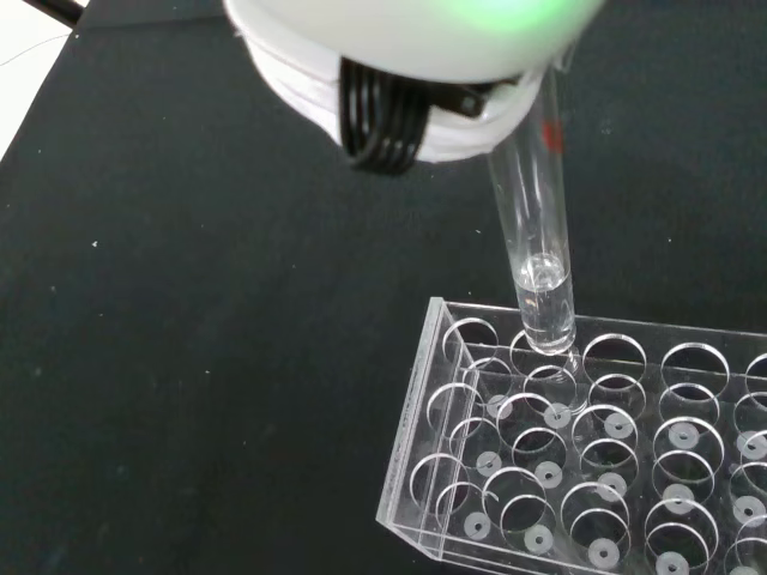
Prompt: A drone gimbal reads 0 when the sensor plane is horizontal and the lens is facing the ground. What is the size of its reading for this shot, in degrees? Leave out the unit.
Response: 33

